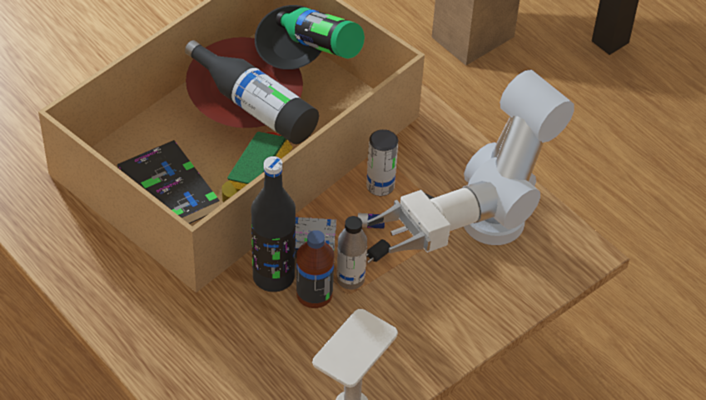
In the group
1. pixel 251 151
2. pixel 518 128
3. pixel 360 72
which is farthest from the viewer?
pixel 360 72

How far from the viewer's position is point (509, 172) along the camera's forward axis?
2770 millimetres

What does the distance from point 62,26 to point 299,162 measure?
702 mm

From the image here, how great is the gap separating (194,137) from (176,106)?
0.303ft

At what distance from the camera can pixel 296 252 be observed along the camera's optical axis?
2.878 meters

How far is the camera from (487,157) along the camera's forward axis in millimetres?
2845

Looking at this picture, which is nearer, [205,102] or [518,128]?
[518,128]

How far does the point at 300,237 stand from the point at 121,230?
1.071 feet

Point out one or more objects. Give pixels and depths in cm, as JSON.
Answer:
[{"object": "book", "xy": [172, 181], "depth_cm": 296.3}]

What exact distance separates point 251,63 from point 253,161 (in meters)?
0.256

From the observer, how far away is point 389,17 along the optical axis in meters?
4.511

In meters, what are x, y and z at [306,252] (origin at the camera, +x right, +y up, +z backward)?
(-0.079, -0.089, -2.734)

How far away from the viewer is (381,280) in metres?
2.867

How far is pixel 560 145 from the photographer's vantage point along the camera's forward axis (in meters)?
4.216

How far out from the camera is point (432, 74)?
4371 millimetres

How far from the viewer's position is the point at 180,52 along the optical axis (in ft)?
10.160

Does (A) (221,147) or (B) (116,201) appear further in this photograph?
(A) (221,147)

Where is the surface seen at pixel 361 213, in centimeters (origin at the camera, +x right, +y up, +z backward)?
(1.6, -2.5, -293.3)
